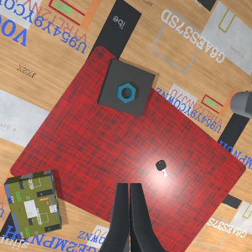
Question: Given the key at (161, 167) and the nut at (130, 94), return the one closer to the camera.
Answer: the nut

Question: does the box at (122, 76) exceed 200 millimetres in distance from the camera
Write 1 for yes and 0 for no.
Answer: 1

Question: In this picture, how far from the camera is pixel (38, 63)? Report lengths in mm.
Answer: 360 millimetres

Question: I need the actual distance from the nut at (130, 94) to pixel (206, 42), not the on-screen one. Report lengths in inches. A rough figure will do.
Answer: 8 inches

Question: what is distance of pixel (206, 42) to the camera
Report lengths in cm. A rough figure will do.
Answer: 44 centimetres

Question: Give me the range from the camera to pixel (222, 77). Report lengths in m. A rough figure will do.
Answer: 0.47 metres

